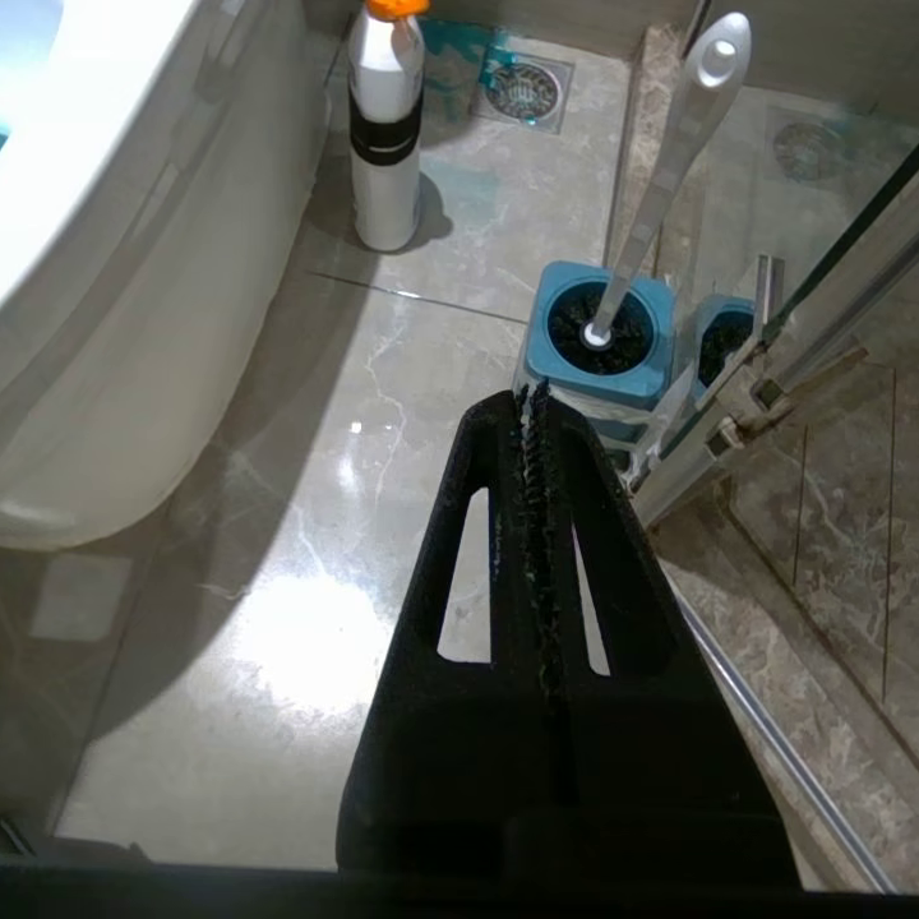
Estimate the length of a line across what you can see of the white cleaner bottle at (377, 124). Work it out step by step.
Real size ≈ 5.9 cm
Edge pixels: (348, 123), (421, 126)
Size in pixels = √((421 - 348)² + (126 - 123)²) = 73 px
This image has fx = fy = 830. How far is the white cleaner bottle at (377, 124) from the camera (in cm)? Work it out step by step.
Distance = focal length · real size / size in pixels = 830 · 5.9 / 73 = 67.1 cm
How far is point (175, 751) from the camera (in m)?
0.65
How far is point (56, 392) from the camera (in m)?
0.42
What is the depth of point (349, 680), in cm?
67.4
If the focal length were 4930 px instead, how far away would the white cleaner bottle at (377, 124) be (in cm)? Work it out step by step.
Distance = focal length · real size / size in pixels = 4930 · 5.9 / 73 = 398.5 cm
